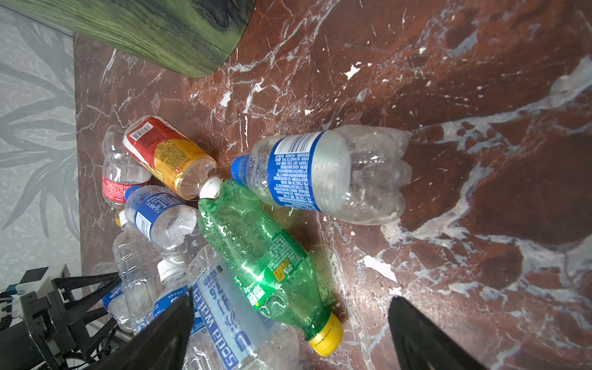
1. Moving your eyes upward from the bottom of the picture, which do you hit first: the green bottle at [262, 256] or the blue-labelled bottle at [322, 173]?
the green bottle
2. For a loop over y counting up from 0 in top-left-origin pixel coordinates, which is reached first, the green bottle at [262, 256] or the blue-labelled bottle at [322, 173]?
the blue-labelled bottle
